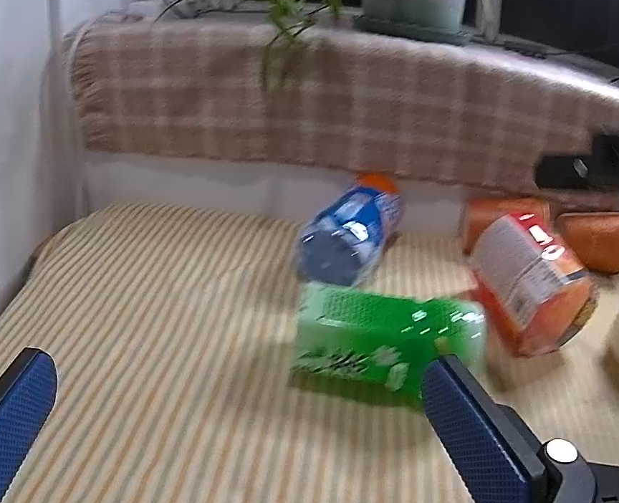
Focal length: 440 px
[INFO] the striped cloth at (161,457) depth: 0.220 m
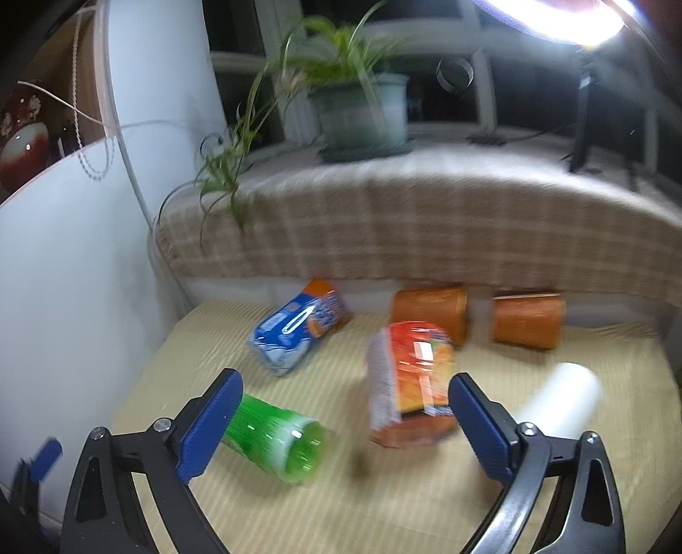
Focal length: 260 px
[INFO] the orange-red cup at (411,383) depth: 0.186 m
